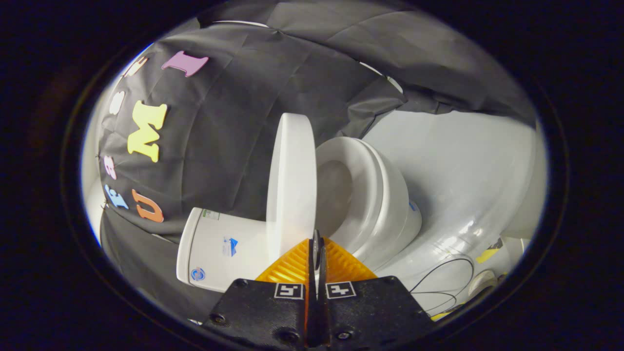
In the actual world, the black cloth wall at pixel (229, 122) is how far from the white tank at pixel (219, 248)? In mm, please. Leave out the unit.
742
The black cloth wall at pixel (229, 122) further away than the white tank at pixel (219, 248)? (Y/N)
Y
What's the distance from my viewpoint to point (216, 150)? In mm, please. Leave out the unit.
788
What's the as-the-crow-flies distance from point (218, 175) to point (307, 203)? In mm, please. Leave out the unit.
967
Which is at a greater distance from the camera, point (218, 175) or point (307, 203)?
point (218, 175)
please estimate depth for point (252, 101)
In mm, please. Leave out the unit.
732
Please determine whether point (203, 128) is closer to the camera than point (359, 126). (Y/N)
Y
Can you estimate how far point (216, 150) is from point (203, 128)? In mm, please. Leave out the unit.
179
